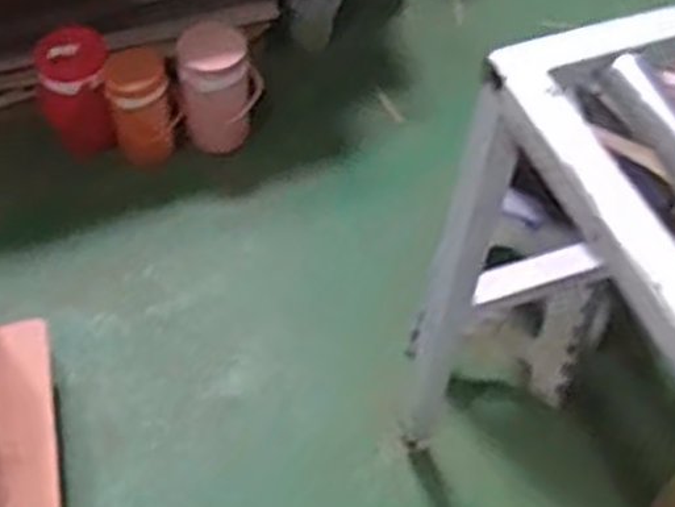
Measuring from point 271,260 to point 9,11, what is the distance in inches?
26.79

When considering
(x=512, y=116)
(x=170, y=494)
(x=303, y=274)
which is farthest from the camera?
(x=303, y=274)

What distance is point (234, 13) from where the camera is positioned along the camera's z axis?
1987mm

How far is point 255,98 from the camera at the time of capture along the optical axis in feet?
6.089

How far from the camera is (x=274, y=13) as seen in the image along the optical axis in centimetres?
196.9

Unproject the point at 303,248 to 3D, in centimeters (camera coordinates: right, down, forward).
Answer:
(-6.3, -1.0, 172.4)

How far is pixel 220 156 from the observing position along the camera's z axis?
1.873 metres

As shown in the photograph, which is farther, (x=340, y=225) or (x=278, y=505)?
(x=340, y=225)

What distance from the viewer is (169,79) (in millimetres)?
1801

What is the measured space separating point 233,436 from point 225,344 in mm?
168

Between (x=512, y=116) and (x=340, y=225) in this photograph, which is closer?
(x=512, y=116)

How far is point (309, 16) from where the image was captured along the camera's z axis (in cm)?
199.0

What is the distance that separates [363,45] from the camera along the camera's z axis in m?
2.078

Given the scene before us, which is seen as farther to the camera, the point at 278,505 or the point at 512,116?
the point at 278,505

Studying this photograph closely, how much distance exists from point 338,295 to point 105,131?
578 mm

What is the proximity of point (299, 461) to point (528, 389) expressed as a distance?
1.283 feet

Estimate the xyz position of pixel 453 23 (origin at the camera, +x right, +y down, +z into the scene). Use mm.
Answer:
(262, -522, 2156)

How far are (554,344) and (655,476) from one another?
9.57 inches

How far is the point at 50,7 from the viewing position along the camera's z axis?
1.781 metres

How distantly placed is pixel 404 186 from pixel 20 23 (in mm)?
797

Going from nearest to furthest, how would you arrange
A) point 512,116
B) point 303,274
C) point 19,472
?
point 512,116, point 19,472, point 303,274

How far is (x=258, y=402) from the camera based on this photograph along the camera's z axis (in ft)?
5.262

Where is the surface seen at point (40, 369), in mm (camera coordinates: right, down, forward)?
(-477, 186, 1512)
